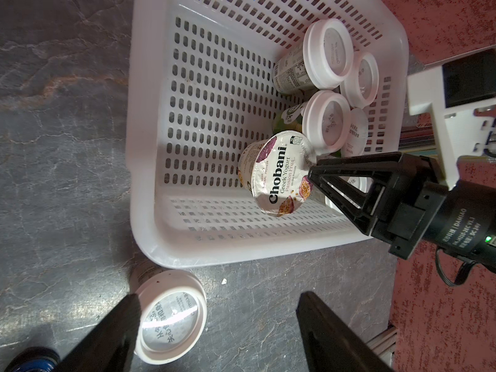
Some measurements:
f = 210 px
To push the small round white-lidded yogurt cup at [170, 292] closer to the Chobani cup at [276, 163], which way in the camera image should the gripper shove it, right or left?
right
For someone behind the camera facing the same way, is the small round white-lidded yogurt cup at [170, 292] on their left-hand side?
yes
